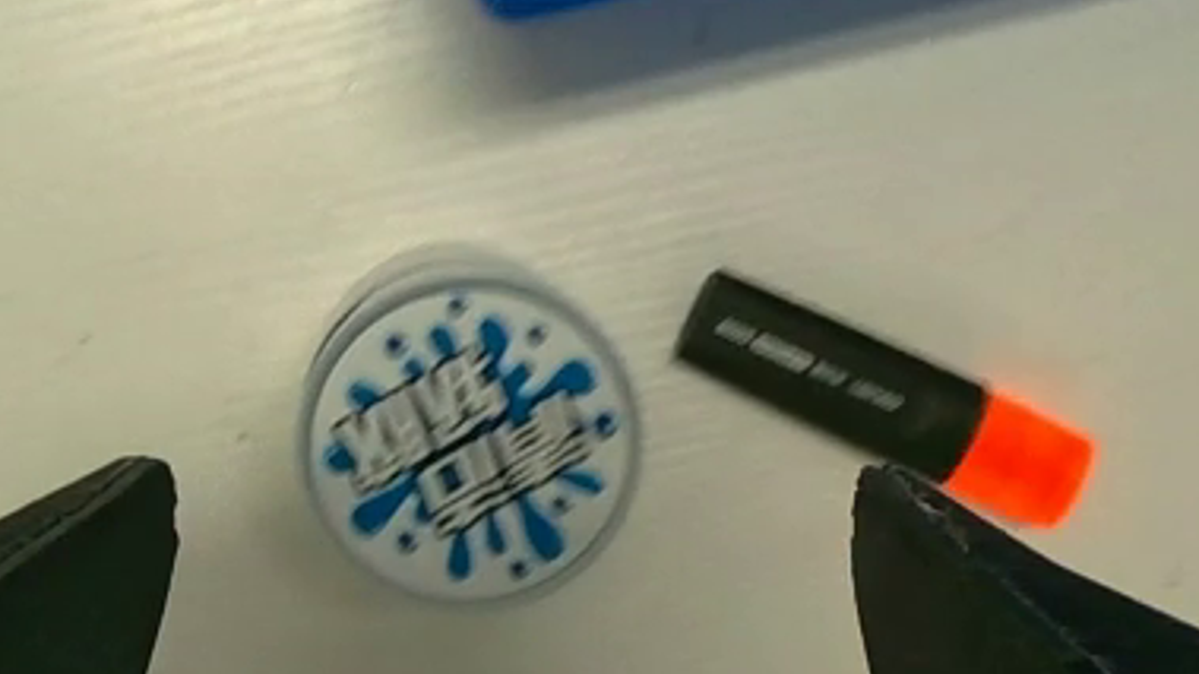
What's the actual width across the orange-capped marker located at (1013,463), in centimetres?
The real width of the orange-capped marker located at (1013,463) is roughly 2.4 cm.
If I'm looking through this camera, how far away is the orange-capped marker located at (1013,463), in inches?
The distance between the lens and the orange-capped marker located at (1013,463) is 11.8 in.
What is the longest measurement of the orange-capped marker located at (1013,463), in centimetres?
The span of the orange-capped marker located at (1013,463) along its longest direction is 10.5 cm.
